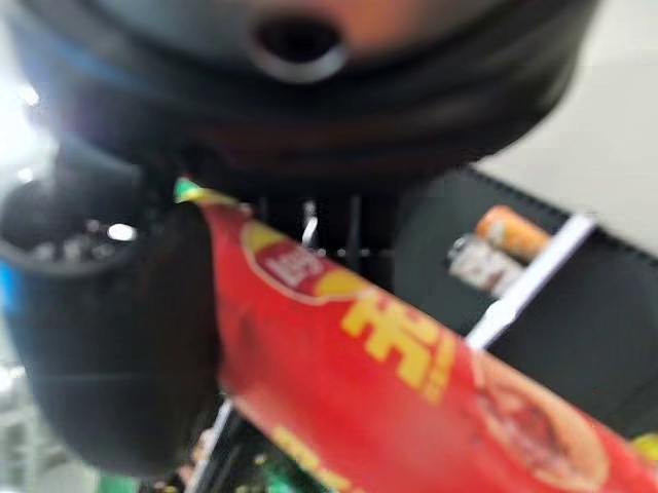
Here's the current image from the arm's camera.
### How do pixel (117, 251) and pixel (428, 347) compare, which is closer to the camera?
Pixel (117, 251)

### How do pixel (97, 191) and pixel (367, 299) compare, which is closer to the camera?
Pixel (97, 191)

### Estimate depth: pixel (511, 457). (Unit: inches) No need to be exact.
2 inches

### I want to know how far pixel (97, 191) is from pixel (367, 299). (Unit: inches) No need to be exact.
2 inches

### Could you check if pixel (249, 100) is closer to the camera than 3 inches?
Yes

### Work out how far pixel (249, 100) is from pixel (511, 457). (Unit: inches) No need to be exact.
3 inches

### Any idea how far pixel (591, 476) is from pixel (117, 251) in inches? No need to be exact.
4 inches

